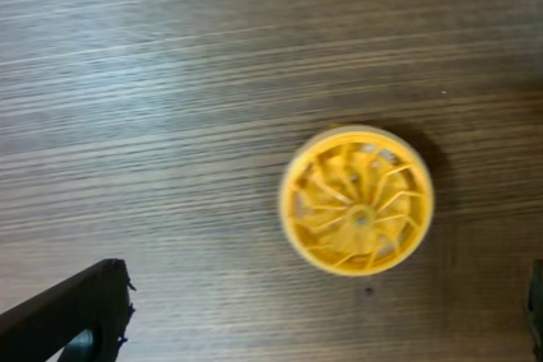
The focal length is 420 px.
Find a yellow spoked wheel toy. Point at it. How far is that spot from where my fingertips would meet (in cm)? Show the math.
Where the fingertips would meet: at (325, 280), depth ~ 9.5 cm
Yellow spoked wheel toy: at (356, 196), depth ~ 13.8 cm
Ahead = object depth - fingertip depth = 13.8 - 9.5 = 4.3 cm
Right of the fingertips ~ 1.0 cm
Down from the fingertips ~ -1.3 cm
Straight-line distance = sqrt(ahead**2 + right**2 + down**2) = sqrt(4.3**2 + 1.0**2 + (-1.3)**2) = 4.6 cm
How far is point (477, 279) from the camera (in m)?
0.17
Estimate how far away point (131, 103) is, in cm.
15.7
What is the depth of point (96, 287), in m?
0.08
